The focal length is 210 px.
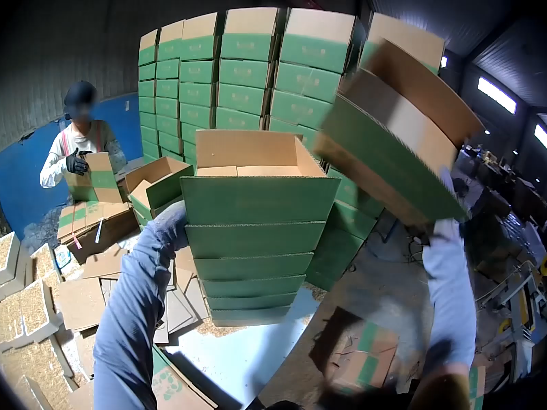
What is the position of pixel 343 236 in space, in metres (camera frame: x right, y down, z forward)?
(0.241, 0.108, 0.688)

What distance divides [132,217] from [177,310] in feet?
1.615

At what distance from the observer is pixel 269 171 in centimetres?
48.5

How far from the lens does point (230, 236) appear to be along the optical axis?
35.7cm

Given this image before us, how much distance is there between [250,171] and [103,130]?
1037 mm

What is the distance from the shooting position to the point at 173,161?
2.933 ft

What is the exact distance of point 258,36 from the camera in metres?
0.459

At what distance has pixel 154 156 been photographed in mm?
1016

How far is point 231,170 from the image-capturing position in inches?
18.57

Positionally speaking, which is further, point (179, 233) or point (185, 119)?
point (185, 119)

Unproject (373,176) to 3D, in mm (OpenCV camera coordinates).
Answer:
(158, -45, 305)

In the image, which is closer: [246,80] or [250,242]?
[250,242]

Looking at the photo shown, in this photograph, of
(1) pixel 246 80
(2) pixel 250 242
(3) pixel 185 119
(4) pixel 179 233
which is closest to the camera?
(4) pixel 179 233

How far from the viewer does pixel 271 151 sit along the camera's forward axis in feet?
1.539

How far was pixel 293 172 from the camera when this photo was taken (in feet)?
1.627

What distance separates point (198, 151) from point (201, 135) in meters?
0.041

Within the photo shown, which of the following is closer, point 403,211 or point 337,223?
point 403,211

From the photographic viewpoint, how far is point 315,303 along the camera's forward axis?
773 mm

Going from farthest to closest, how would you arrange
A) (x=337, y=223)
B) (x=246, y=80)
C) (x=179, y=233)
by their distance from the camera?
(x=337, y=223) > (x=246, y=80) > (x=179, y=233)

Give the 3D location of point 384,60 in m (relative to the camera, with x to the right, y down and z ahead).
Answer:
(0.192, -0.248, 0.259)

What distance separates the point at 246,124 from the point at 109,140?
88.7cm

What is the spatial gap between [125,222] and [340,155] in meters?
0.948

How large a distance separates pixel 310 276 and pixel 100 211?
39.96 inches
